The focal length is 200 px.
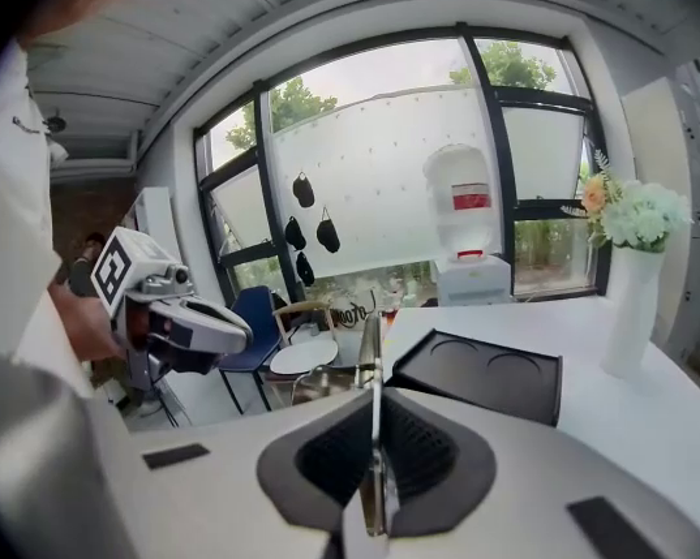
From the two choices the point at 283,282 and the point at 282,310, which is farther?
the point at 283,282

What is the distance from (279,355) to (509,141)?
2019mm

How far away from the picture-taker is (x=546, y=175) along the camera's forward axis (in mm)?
902

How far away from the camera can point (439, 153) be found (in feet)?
2.237

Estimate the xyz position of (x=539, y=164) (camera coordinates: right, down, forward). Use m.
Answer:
(1.300, -0.856, 0.902)

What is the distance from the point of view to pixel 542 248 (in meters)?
1.086

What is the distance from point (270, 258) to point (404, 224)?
1254 millimetres

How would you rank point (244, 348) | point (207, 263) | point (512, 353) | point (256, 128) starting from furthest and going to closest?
point (207, 263) → point (256, 128) → point (512, 353) → point (244, 348)

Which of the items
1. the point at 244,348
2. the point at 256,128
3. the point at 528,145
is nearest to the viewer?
the point at 244,348

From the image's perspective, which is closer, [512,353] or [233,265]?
[512,353]

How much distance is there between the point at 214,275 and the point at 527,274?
295.4cm

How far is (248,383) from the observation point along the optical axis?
156.4 cm

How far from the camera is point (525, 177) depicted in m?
0.967

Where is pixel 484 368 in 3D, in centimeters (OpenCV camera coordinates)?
(20.4, 13.7, 24.1)

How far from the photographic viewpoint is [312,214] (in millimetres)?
1531

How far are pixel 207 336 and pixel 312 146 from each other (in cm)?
164.6

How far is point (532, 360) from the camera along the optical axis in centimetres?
21.3

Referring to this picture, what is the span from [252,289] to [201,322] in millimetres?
1482

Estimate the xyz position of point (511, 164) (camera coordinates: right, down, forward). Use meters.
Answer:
(0.995, -0.759, 0.901)

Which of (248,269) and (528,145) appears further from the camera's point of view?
(248,269)

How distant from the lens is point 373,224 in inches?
55.21

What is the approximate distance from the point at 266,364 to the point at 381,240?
115.8 cm

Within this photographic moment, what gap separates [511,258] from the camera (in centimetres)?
105.9
